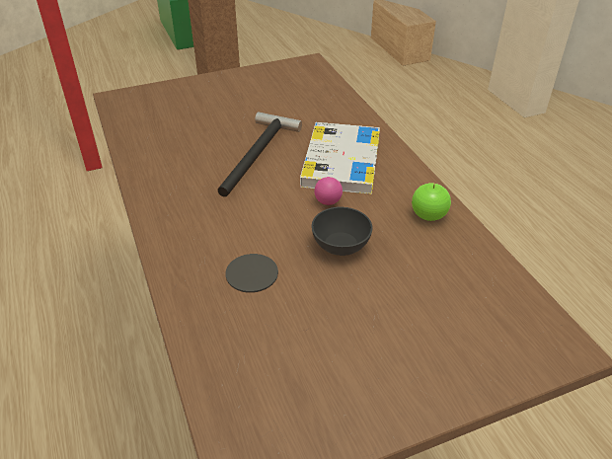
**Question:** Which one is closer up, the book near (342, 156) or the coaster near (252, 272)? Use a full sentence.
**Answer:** Of the book near (342, 156) and the coaster near (252, 272), the shallower in depth is the coaster.

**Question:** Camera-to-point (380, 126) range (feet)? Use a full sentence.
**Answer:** From where the picture was taken, point (380, 126) is about 4.7 feet away.

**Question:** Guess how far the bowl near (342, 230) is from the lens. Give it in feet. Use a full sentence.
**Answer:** The depth of the bowl near (342, 230) is 3.8 feet.

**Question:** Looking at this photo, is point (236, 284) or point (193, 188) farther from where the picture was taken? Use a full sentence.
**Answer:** Measured from the camera, the farther of point (236, 284) and point (193, 188) is point (193, 188).

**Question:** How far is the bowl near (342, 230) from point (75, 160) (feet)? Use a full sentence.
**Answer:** The actual distance between the bowl near (342, 230) and point (75, 160) is close to 6.5 feet.

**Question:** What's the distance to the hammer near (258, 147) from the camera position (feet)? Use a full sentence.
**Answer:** The range from the camera to the hammer near (258, 147) is 4.4 feet.

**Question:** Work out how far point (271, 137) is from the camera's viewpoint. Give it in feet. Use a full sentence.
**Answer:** The camera's distance to point (271, 137) comes out to 4.6 feet.

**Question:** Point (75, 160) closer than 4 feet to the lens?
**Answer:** No.

